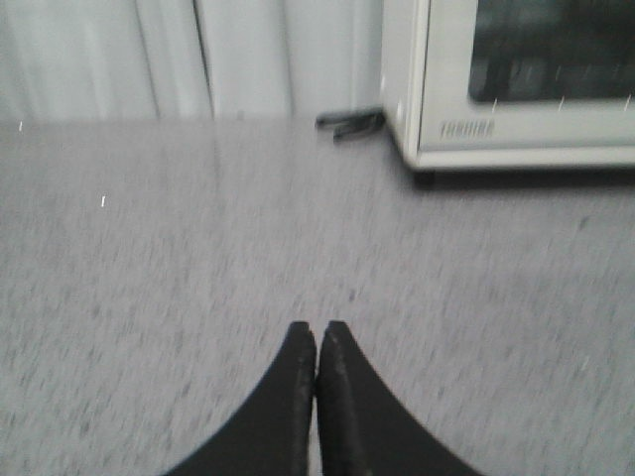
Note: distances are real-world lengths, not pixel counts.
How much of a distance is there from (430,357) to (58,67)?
60.8 cm

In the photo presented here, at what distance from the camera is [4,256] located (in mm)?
331

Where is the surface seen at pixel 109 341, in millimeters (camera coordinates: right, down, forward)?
(-105, 62, 247)

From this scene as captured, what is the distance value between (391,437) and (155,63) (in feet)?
2.082

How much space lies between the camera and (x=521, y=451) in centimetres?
18.4

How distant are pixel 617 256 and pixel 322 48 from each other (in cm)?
43.8

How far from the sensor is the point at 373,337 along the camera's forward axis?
24.4 centimetres

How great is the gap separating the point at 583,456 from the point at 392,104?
33.5 centimetres

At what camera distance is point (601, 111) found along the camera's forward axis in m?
0.364

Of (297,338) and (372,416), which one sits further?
(297,338)

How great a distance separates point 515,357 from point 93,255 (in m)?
0.264

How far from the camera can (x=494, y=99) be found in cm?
36.4

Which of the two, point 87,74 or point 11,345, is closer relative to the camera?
point 11,345

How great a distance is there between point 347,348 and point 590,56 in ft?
1.131

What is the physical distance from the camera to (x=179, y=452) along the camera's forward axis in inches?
7.42

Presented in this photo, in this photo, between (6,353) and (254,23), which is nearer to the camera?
(6,353)

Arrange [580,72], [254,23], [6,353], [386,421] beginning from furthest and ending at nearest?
[254,23] → [580,72] → [6,353] → [386,421]

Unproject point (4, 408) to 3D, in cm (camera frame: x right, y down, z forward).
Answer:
(-13.4, 8.1, 21.0)

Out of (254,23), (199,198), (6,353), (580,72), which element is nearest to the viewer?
(6,353)

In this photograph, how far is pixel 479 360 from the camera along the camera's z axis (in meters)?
0.227

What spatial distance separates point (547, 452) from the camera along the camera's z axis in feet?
0.601

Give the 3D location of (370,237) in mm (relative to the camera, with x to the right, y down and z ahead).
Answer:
(36, 13, 338)

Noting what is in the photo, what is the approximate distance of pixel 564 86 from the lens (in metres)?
0.359
